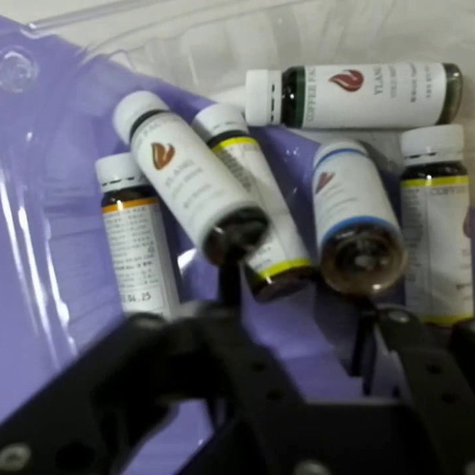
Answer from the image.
[request] Is the partly covered bottle @ (398, 94) more than 1 cm in width?
[reply] Yes.
[request] Estimate how far from the lens the partly covered bottle @ (398, 94) is.
[reply] I'd say 17.9 cm.
[request] From the image, estimate how long the partly covered bottle @ (398, 94) really is.
[reply] Roughly 7.9 cm.
